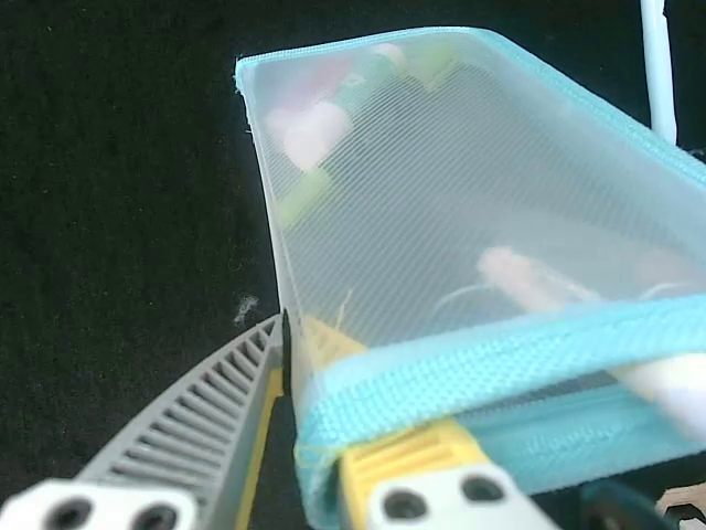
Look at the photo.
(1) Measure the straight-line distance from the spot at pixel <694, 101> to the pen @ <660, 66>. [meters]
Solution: 0.027 meters.
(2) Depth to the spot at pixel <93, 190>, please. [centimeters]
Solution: 25.7 centimeters.
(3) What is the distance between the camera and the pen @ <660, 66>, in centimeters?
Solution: 26.4 centimeters.
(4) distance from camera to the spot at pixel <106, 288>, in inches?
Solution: 10.1 inches.
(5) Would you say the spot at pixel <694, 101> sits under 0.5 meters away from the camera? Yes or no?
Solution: Yes.
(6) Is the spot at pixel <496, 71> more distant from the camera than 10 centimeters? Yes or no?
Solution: Yes.
